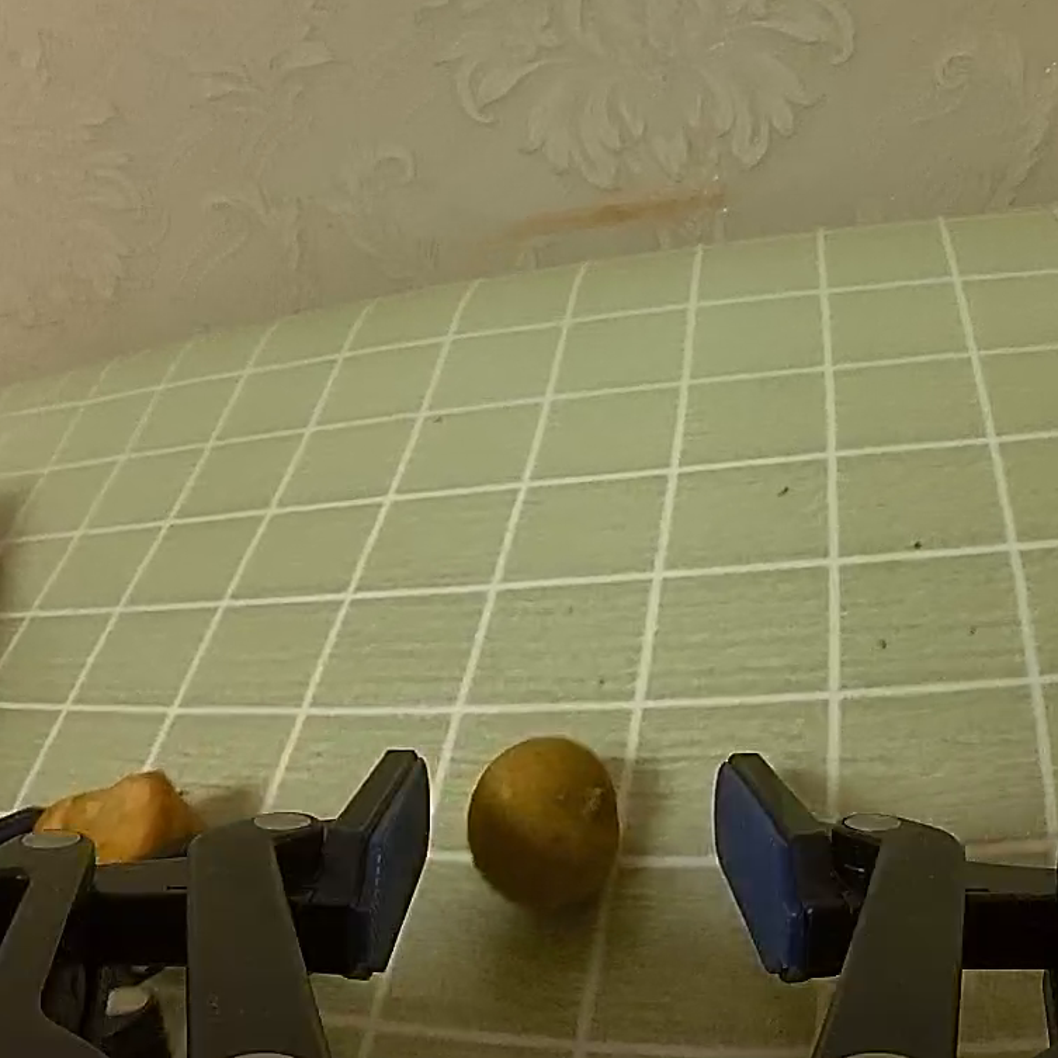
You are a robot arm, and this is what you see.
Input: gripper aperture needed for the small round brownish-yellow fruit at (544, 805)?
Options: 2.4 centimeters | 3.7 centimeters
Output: 2.4 centimeters
